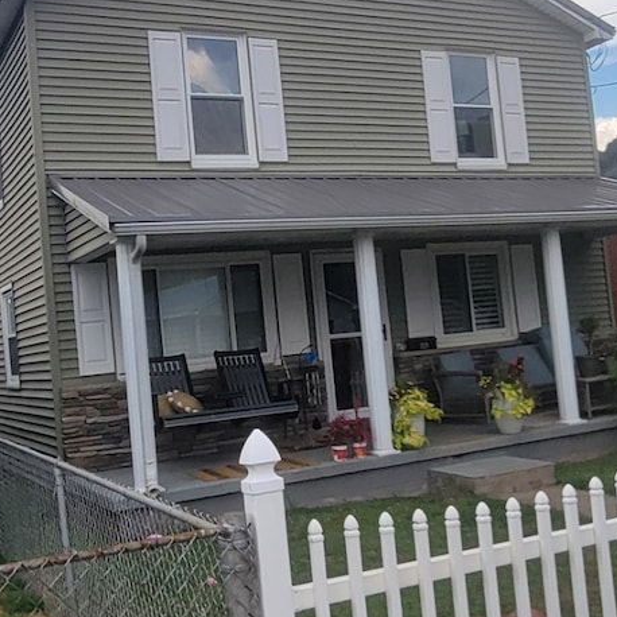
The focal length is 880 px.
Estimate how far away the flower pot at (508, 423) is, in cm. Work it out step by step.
Opposite edges: (494, 423), (523, 423)
Actual span ≈ 28.9 cm
Span in pixels = 523 − 494 = 29 px
Depth = focal length × actual span ÷ span in pixels = 880 × 28.9 ÷ 29 = 877.0 cm
